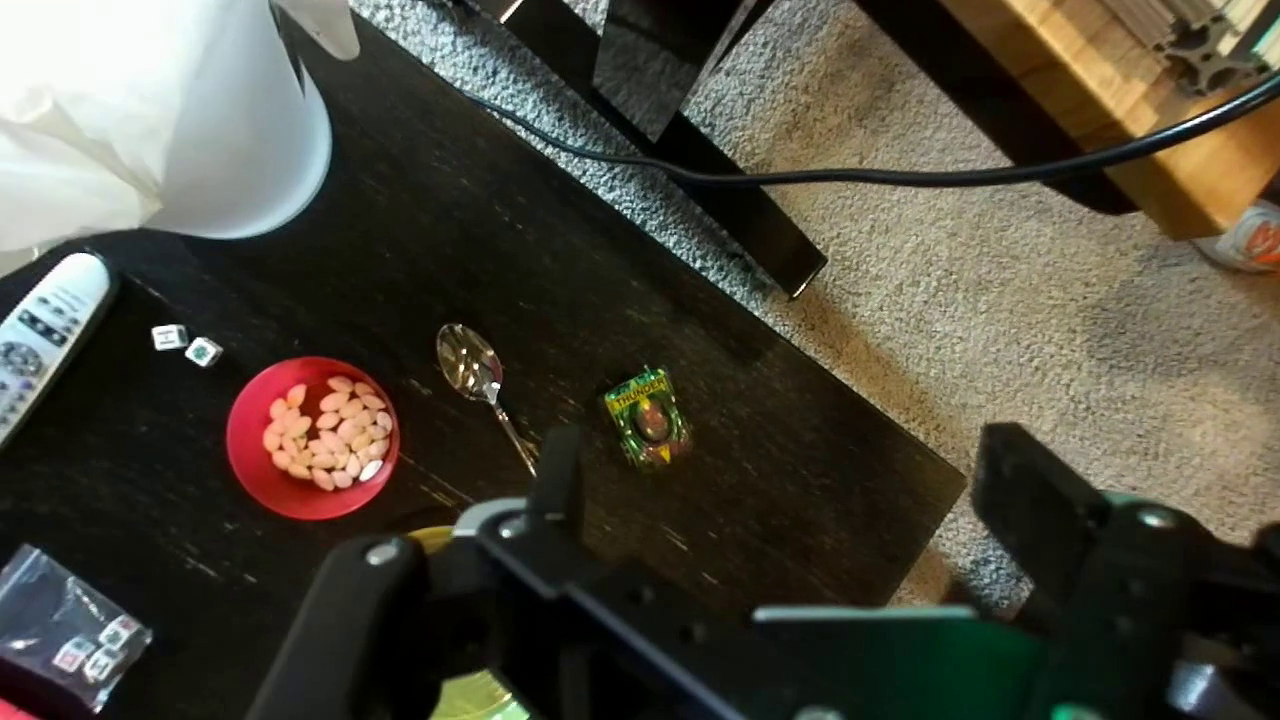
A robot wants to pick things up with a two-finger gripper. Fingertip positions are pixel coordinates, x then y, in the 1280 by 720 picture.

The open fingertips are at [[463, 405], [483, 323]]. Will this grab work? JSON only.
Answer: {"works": true}

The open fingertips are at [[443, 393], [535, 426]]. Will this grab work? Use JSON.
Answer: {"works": false, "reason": "slips"}

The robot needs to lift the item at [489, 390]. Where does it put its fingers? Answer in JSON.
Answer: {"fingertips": [[447, 396], [504, 342]]}

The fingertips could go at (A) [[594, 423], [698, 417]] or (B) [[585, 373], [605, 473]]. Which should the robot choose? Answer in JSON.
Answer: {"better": "A", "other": "slips"}

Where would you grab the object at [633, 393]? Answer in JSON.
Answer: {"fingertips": [[606, 437], [684, 399]]}

